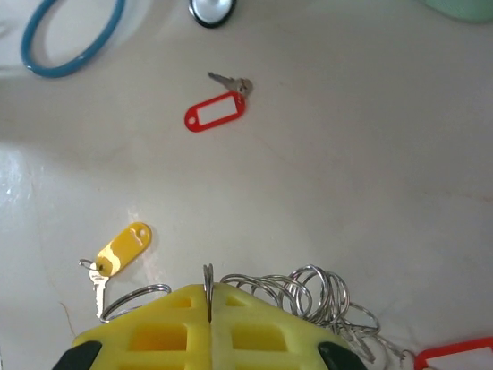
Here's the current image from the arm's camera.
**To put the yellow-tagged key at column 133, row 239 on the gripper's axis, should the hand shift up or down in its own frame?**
down

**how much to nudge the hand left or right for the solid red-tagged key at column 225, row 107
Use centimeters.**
1.2 cm right

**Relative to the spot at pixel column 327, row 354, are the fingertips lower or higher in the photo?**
higher

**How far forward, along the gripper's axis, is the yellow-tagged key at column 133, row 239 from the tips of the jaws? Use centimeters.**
14.0 cm

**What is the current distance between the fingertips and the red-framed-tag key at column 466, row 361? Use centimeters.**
16.8 cm

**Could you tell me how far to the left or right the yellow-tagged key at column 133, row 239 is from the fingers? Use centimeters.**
5.5 cm left

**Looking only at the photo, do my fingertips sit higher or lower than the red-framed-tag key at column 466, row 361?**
higher

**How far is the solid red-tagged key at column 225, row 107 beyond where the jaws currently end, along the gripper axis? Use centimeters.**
18.8 cm

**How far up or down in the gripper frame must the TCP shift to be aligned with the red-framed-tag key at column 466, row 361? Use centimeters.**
9.2 cm down

